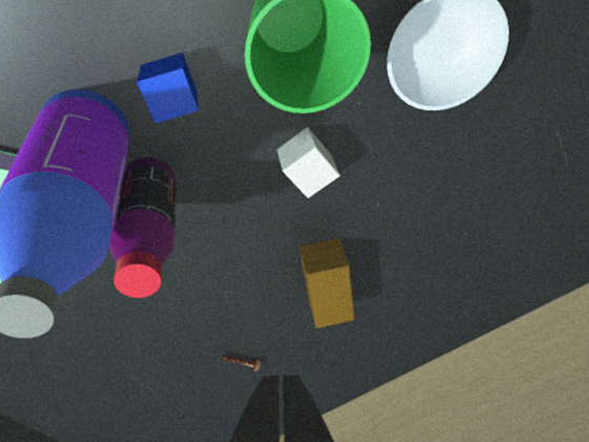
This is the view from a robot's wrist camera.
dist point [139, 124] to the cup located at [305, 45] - 14.2 centimetres
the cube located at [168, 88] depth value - 35.8 centimetres
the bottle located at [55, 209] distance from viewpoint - 27.2 centimetres
